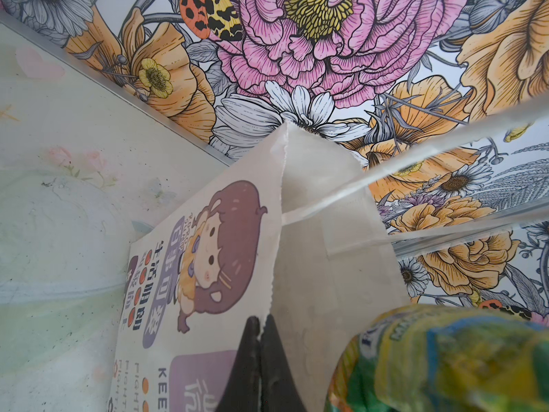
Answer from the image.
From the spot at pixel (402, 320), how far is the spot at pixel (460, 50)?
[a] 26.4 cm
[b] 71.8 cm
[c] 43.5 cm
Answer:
[c]
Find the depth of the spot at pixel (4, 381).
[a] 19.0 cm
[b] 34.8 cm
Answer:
[a]
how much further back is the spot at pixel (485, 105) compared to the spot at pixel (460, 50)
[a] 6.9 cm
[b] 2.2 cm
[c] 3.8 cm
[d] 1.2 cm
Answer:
[a]
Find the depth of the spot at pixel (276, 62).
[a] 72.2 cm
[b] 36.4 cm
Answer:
[b]
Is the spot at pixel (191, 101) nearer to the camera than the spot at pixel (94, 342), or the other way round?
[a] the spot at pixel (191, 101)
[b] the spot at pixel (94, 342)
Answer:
[b]
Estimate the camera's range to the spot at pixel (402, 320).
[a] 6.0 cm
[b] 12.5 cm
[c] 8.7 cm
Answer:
[c]
